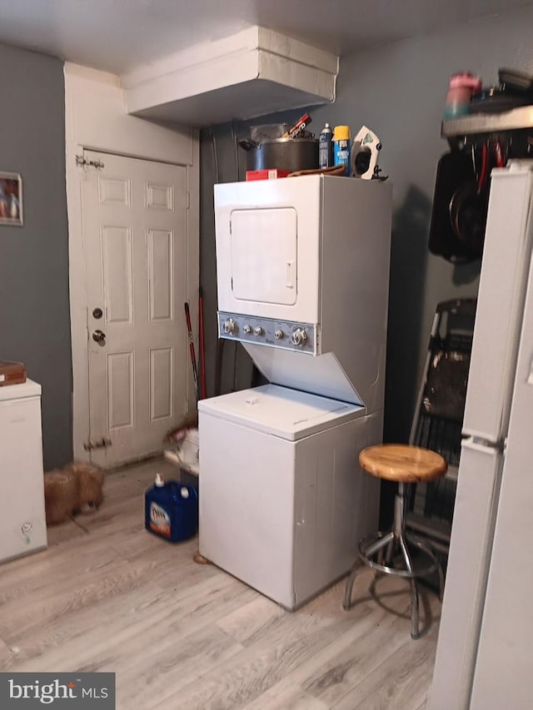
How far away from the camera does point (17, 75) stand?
290cm

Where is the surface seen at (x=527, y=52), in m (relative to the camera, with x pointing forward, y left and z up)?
(2.24, -1.03, 1.20)

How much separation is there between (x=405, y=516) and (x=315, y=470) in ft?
1.46

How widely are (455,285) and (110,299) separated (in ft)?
6.70

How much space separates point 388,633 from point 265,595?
52cm

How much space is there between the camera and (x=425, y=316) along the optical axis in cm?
268

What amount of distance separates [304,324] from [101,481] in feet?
5.62

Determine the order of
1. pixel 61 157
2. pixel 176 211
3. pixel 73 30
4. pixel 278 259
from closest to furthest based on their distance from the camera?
pixel 278 259 < pixel 73 30 < pixel 61 157 < pixel 176 211

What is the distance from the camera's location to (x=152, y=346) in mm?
3750

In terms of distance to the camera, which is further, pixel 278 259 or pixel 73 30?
pixel 73 30

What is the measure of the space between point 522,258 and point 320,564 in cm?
159

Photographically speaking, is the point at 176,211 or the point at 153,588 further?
the point at 176,211

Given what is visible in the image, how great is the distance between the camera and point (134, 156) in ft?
11.4

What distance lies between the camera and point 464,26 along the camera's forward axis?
7.86 feet

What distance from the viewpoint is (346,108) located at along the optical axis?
9.37ft

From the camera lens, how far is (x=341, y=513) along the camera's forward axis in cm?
243

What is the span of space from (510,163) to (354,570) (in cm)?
164

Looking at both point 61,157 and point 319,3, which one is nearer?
point 319,3

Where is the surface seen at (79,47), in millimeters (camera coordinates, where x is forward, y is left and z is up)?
(2848, 941, 1546)

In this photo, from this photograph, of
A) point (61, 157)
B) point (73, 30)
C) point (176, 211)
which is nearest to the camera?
point (73, 30)

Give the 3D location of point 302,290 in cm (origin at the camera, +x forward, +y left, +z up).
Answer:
(213, -14, 24)

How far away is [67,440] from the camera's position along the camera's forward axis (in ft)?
11.2

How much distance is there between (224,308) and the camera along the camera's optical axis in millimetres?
2477
